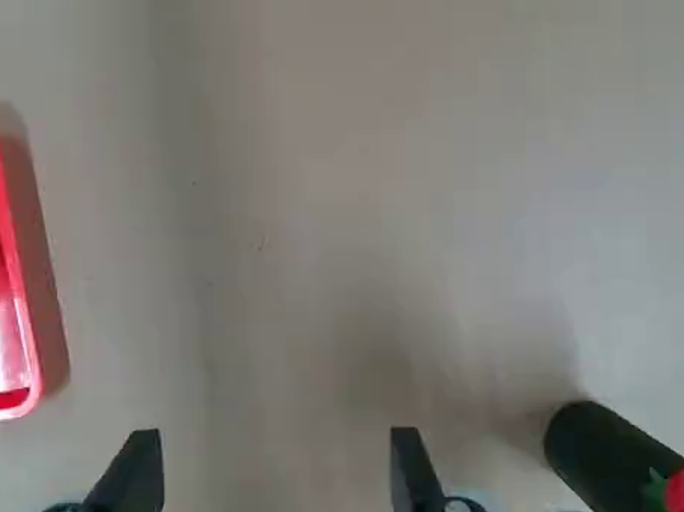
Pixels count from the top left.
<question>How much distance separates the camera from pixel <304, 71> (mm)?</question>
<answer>622 millimeters</answer>
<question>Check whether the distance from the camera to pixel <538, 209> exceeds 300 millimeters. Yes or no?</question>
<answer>Yes</answer>
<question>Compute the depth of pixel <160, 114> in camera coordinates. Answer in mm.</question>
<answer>617 millimeters</answer>
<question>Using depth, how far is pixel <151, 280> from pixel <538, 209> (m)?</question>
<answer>0.432 meters</answer>
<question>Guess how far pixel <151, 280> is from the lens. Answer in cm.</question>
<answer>62.8 centimeters</answer>
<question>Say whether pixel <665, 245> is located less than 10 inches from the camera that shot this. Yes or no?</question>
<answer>No</answer>
